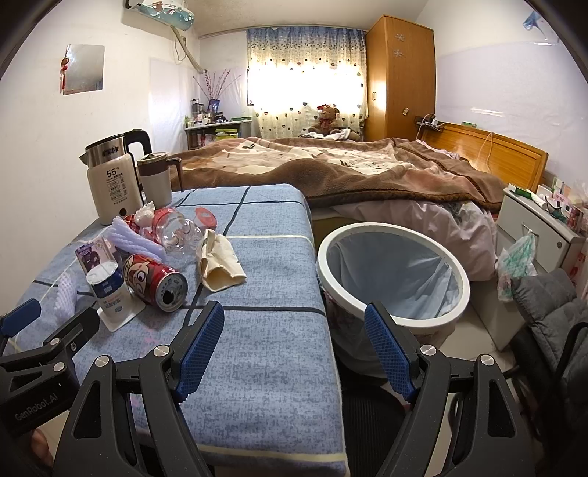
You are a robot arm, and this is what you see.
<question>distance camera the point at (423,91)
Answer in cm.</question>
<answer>approx. 156.0 centimeters</answer>
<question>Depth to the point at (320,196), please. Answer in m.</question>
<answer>approx. 0.718 meters</answer>
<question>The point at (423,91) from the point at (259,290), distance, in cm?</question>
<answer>approx. 244.4 centimeters</answer>
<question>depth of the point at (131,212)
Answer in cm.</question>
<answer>approx. 47.7 centimeters</answer>
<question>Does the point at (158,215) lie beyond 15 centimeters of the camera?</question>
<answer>yes</answer>
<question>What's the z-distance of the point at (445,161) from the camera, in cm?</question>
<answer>approx. 113.1 centimeters</answer>
